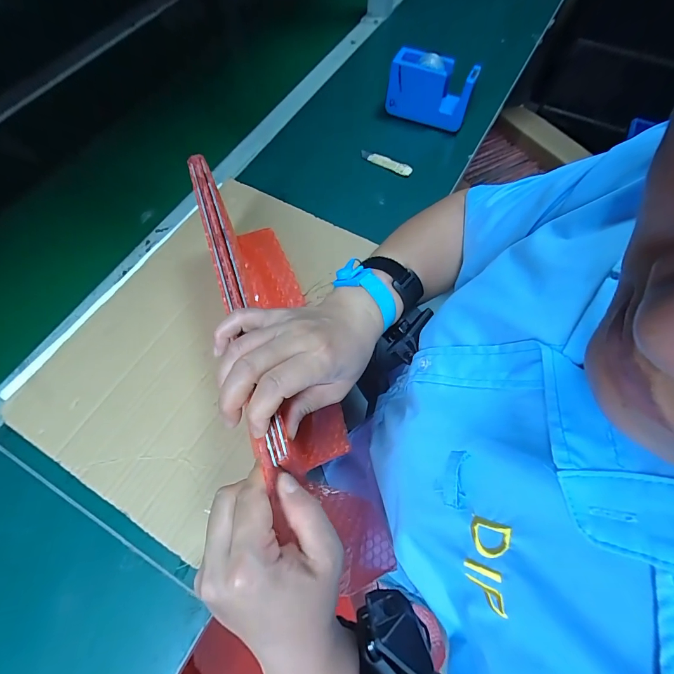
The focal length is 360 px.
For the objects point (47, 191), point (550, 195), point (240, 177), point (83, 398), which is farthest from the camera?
point (47, 191)

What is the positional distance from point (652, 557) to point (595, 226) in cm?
20.5

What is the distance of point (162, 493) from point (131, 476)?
3.9cm

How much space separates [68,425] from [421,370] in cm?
37.4

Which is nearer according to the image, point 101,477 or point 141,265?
point 101,477

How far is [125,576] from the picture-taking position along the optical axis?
0.332 m

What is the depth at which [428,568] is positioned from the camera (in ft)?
0.759

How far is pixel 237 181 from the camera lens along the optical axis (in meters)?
0.539

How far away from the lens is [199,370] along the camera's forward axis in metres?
0.403

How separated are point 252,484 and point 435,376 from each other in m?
0.156

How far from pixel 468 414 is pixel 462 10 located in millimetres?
1223

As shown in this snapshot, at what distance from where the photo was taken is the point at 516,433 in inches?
8.24

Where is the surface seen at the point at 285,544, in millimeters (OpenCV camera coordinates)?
(-34, 137, 236)

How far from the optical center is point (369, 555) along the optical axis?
0.358 meters

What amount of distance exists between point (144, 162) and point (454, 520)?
89.3cm

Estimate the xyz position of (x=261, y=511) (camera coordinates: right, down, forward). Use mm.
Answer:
(-47, 108, 221)

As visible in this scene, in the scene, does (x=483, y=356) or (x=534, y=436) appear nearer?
(x=534, y=436)

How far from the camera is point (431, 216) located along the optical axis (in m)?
0.401

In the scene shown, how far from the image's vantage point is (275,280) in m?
0.429

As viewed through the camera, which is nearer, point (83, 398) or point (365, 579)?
point (365, 579)

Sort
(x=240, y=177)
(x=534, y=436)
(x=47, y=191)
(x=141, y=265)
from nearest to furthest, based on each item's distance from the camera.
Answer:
(x=534, y=436) → (x=141, y=265) → (x=240, y=177) → (x=47, y=191)

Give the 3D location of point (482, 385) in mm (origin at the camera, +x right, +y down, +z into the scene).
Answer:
(102, 34, 249)

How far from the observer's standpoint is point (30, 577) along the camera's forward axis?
336 millimetres
